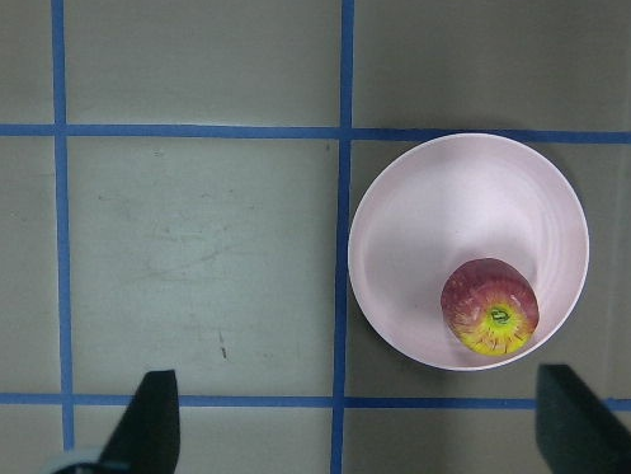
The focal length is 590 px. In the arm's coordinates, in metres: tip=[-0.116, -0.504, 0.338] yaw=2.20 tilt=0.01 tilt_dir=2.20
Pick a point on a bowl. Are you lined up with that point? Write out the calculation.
Bowl: pixel (465, 197)
Where the gripper would land: (319, 195)
Offset right in the image ≈ 0.124 m
Offset up in the image ≈ -0.003 m
Image right, in the arm's axes = (cos(yaw), sin(yaw)) = (cos(2.20), sin(2.20)) = (-0.589, 0.808)
Image up, in the arm's axes = (-sin(yaw), cos(yaw)) = (-0.808, -0.589)
Move = offset right · image right + offset up · image up = 0.124 · (-0.589, 0.808) + (-0.003) · (-0.808, -0.589) = (-0.071, 0.102) m
Target = tip + move = (-0.116, -0.504) + (-0.071, 0.102) = (-0.187, -0.402) m
Length of the move = √((-0.071)² + 0.102²) = 0.124 m
Lined up (within 0.02 m)? 0.124 ≥ 0.02, so no
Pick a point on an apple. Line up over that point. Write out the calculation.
Apple: pixel (490, 314)
Where the gripper would land: (319, 195)
Offset right in the image ≈ 0.127 m
Offset up in the image ≈ -0.082 m
Image right, in the arm's axes = (cos(yaw), sin(yaw)) = (cos(2.20), sin(2.20)) = (-0.589, 0.808)
Image up, in the arm's axes = (-sin(yaw), cos(yaw)) = (-0.808, -0.589)
Move = offset right · image right + offset up · image up = 0.127 · (-0.589, 0.808) + (-0.082) · (-0.808, -0.589) = (-0.009, 0.151) m
Target = tip + move = (-0.116, -0.504) + (-0.009, 0.151) = (-0.125, -0.353) m
Length of the move = √((-0.009)² + 0.151²) = 0.151 m
Lined up to begin with (within 0.02 m)? 0.151 ≥ 0.02, so no
